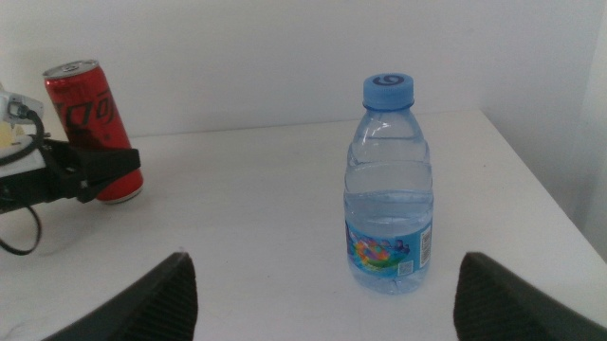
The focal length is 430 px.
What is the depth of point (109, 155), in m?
0.435
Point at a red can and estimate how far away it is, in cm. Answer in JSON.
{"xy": [77, 85], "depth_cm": 41.5}
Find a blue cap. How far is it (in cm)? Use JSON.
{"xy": [386, 86], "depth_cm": 25.2}
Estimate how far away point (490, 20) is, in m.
0.556
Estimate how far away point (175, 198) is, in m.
0.487
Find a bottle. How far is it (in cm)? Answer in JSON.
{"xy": [389, 197], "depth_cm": 28.6}
